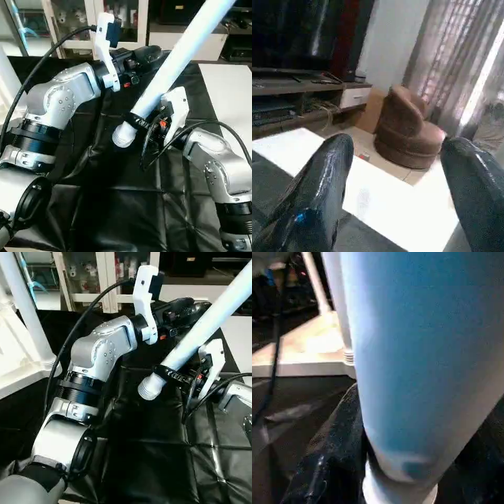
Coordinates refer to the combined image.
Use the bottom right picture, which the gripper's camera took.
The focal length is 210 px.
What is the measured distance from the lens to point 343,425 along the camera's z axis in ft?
0.236

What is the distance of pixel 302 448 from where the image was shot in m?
0.338

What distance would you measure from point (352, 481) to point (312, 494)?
0.016m

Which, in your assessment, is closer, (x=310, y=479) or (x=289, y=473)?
(x=310, y=479)

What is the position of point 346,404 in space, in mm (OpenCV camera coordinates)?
(-12, 10, 82)

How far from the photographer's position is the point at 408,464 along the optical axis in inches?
2.89

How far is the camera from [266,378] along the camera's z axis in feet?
1.956

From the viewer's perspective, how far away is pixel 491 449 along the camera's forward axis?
6.5 centimetres

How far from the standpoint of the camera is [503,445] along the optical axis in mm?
64

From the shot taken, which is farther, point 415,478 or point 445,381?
point 415,478

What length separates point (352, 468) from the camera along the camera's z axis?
2.57 inches

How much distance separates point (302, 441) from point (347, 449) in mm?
321

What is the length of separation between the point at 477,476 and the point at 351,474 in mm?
44

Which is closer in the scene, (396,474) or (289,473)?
(396,474)

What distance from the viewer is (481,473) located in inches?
2.72

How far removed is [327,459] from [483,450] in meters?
0.051

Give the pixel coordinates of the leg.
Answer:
(435, 357)

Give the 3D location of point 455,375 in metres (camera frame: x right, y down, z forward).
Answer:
(0.018, 0.000, 0.047)
